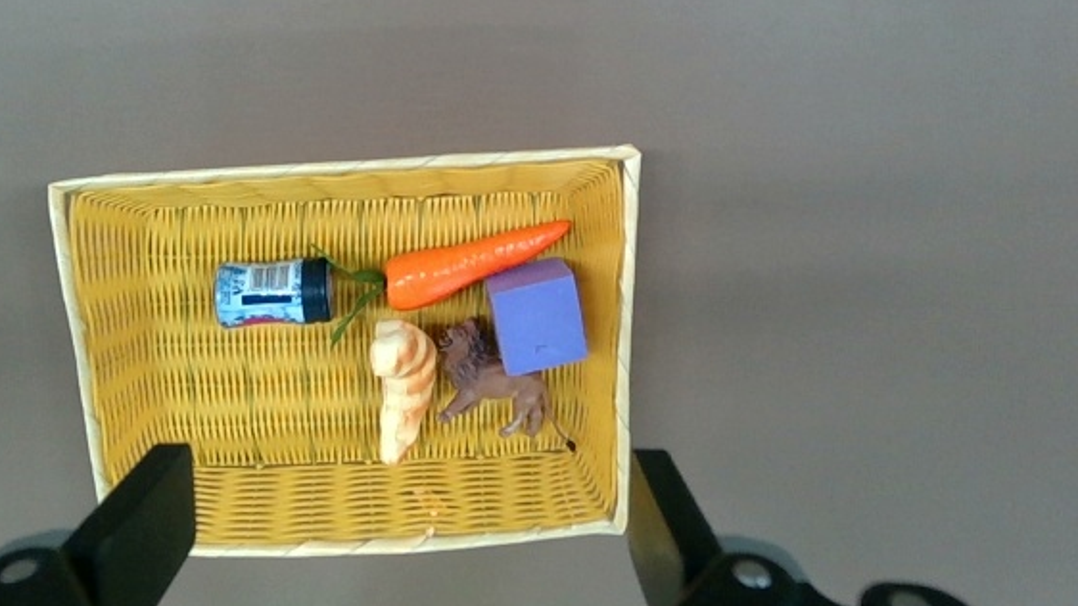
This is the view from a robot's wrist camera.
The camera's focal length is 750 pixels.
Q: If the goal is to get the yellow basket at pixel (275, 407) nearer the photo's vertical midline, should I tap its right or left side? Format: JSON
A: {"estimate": "left"}
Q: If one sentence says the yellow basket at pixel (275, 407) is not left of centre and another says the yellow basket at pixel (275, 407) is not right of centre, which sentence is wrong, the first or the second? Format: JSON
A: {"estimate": "the first"}
